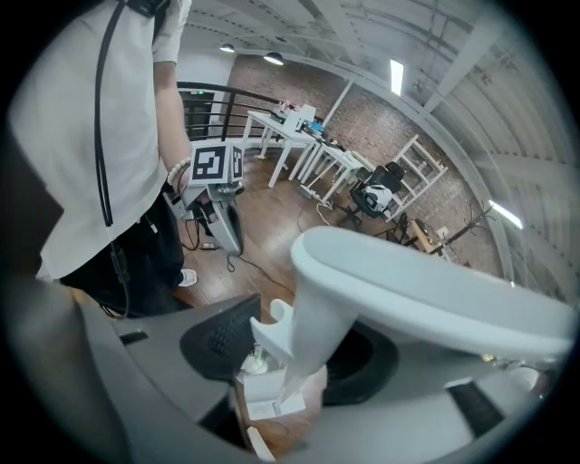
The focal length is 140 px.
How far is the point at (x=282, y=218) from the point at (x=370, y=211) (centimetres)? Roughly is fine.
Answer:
122 cm
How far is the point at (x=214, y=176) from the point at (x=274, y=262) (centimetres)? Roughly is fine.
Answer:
112 cm
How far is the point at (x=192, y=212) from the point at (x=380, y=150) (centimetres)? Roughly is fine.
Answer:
430 cm
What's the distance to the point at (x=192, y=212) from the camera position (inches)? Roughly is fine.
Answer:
9 in
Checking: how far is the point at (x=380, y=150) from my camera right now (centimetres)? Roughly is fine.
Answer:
295 cm
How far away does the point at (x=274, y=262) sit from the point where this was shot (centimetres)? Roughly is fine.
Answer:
123 cm
